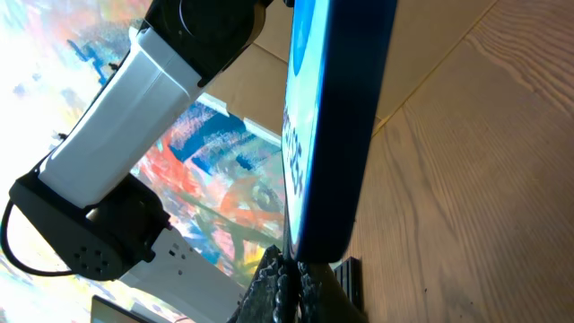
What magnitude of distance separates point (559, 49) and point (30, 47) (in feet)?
3.987

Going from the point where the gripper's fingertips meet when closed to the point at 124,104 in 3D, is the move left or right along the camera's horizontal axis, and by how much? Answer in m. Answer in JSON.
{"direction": "left", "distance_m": 0.123}

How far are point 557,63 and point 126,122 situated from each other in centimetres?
51.6

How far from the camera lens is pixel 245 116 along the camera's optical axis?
2.809 feet

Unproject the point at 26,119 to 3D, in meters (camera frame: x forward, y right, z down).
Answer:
(0.983, -0.879, -0.137)

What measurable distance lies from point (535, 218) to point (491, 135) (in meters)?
0.152

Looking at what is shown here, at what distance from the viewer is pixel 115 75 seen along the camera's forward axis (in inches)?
8.56

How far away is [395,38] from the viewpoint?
659 millimetres

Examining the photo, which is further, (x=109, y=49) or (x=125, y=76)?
(x=109, y=49)

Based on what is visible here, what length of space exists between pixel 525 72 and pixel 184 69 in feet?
1.576

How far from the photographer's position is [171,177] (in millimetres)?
1062

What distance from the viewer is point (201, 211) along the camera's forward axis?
1.135 m

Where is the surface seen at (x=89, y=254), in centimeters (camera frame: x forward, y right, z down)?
(27.8, -18.8, 9.1)

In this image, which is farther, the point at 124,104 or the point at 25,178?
the point at 25,178

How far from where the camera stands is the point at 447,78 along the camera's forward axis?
60.1 cm

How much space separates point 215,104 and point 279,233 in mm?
553

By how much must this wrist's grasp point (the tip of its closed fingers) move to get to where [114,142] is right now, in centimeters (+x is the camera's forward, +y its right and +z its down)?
(14.8, -14.2, -5.0)

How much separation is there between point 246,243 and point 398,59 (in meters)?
0.884

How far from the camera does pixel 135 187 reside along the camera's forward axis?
0.335 meters

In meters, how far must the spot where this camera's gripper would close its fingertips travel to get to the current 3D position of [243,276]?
1.353

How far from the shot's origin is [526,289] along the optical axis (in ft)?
0.930

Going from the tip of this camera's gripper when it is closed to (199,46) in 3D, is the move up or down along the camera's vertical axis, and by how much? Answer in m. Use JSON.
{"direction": "up", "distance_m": 0.109}

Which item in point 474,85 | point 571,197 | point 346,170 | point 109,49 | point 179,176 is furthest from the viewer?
point 179,176

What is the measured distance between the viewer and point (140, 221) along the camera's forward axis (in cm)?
32.4

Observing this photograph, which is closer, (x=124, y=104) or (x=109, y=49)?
(x=124, y=104)

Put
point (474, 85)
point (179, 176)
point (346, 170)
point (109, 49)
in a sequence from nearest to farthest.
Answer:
1. point (346, 170)
2. point (474, 85)
3. point (109, 49)
4. point (179, 176)

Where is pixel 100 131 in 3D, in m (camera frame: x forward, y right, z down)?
(0.238, -0.151, -0.024)
